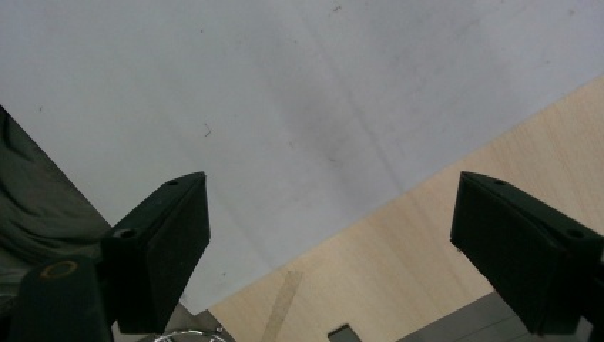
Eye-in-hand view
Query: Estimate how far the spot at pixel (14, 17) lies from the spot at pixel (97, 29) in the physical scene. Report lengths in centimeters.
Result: 4.9 centimeters
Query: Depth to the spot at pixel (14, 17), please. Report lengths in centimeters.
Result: 18.4 centimeters
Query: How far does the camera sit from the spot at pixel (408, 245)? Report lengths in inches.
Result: 9.6 inches
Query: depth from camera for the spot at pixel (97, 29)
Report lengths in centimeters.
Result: 18.3 centimeters
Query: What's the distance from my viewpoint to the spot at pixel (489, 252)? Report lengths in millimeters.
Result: 82 millimeters
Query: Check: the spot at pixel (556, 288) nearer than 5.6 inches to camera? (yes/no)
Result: yes
